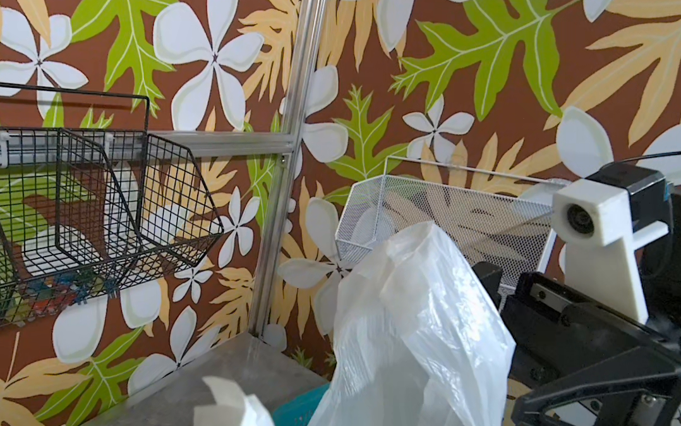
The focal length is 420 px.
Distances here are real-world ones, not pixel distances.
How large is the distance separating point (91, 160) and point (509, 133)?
0.567m

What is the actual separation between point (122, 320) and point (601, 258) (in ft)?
1.877

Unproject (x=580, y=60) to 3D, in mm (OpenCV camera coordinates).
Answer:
(293, -177, 642)

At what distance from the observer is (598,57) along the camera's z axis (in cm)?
63.3

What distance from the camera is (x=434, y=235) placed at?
224mm

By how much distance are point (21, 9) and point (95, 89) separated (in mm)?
102

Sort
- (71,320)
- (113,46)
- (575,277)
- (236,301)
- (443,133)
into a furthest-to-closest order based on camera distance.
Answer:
(236,301), (443,133), (71,320), (113,46), (575,277)

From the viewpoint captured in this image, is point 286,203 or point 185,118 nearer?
point 185,118

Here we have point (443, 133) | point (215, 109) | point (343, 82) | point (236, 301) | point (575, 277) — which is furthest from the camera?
point (236, 301)

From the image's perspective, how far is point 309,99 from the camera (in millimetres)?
828

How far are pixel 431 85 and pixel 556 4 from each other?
170 mm

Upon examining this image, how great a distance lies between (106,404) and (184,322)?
180 millimetres

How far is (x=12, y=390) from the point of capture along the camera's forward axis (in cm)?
44.1

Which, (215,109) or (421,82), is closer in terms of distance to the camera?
(215,109)

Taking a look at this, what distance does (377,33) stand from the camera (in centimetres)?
76.0

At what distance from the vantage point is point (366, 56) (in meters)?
0.771

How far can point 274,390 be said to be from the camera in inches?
28.64

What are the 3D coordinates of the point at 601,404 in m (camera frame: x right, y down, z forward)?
(0.141, 0.102, 0.266)

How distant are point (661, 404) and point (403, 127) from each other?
1.809 ft

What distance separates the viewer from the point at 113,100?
47.5 centimetres

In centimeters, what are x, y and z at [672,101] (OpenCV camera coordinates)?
(37.4, -11.7, 60.7)

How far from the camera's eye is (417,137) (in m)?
0.745
